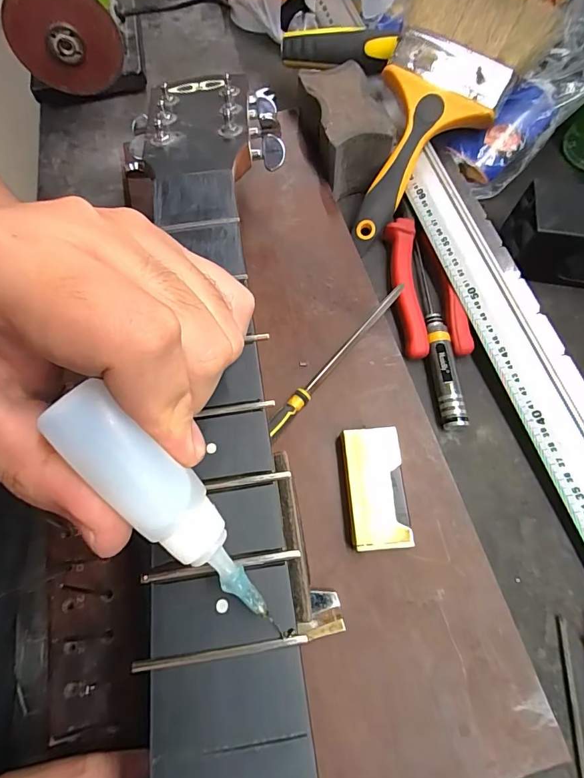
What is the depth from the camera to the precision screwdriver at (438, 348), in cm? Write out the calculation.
Edge pixels: (414, 245), (454, 429)
Real span parallel to the image plane ≈ 14.7 cm
Apparent span = sqrt((454 - 414)^2 + (429 - 245)^2) = 188 px
Focal length ≈ 400 px
Depth = focal length * real span / apparent span = 400 * 14.7 / 188 = 31.3 cm
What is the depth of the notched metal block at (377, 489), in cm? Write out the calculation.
Edge pixels: (369, 428), (383, 550)
Real span parallel to the image plane ≈ 7.5 cm
Apparent span = sqrt((383 - 369)^2 + (550 - 428)^2) = 123 px
Depth = focal length * real span / apparent span = 400 * 7.5 / 123 = 24.4 cm
